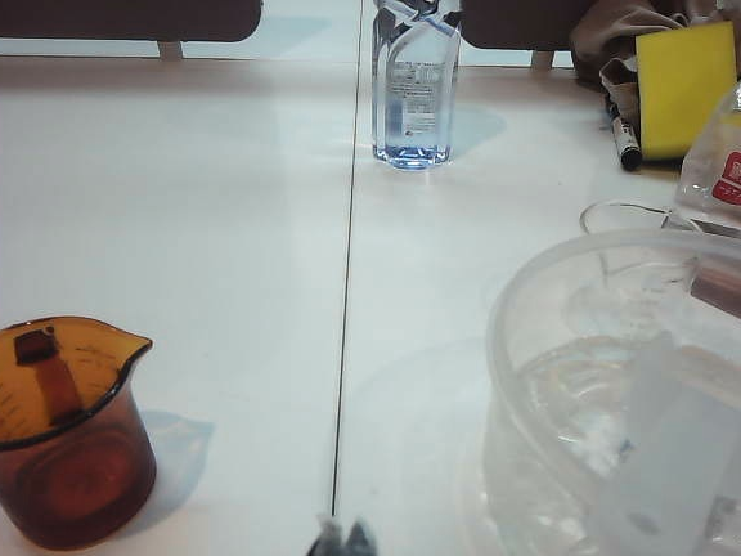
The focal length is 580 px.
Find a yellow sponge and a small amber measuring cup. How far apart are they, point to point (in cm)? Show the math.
Yellow sponge: pixel (686, 86), depth ≈ 44.6 cm
Small amber measuring cup: pixel (63, 431), depth ≈ 16.8 cm
Difference in the image plane ≈ 37.3 cm
Depth difference = 44.6 − 16.8 = 27.8 cm
Straight-line distance = √(difference in the image plane² + depth difference²) = √(37.3² + 27.8²) = 46.5 cm
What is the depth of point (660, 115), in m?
0.449
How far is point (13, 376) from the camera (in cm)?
20.6
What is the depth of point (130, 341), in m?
0.204
